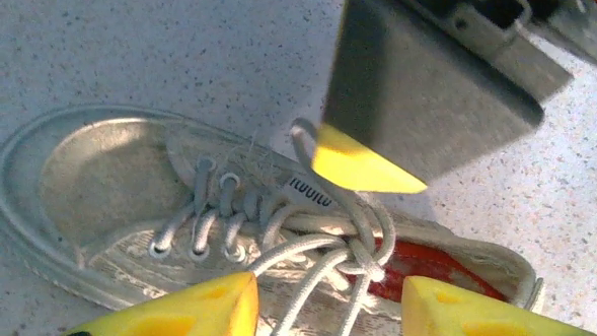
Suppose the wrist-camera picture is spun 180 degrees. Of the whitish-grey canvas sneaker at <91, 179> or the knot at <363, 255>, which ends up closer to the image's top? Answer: The knot.
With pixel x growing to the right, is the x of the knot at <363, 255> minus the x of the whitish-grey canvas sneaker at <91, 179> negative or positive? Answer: Positive.
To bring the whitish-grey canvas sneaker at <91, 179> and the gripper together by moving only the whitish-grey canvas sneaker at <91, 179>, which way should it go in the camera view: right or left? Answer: Right.
